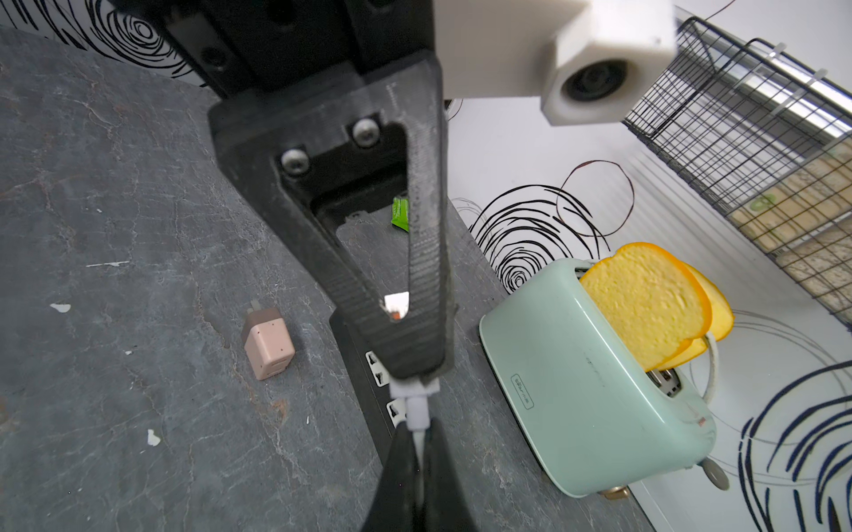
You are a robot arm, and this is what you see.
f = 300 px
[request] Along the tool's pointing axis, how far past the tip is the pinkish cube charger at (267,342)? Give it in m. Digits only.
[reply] 0.128
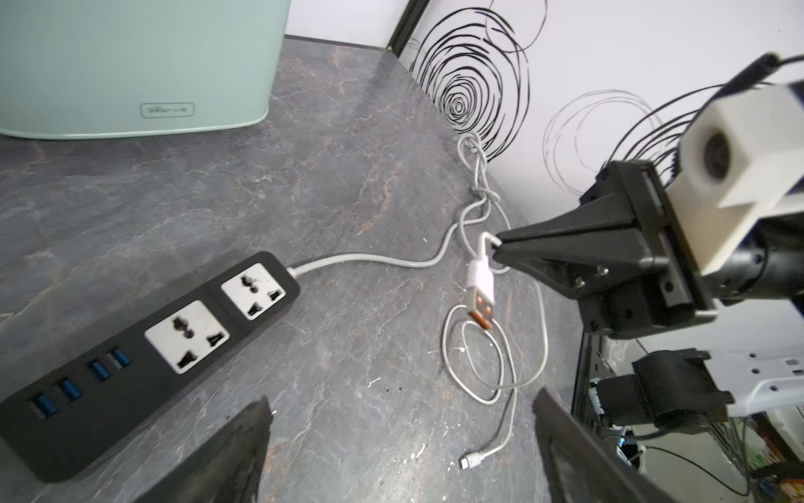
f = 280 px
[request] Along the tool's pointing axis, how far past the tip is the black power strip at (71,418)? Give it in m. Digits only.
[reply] 0.030
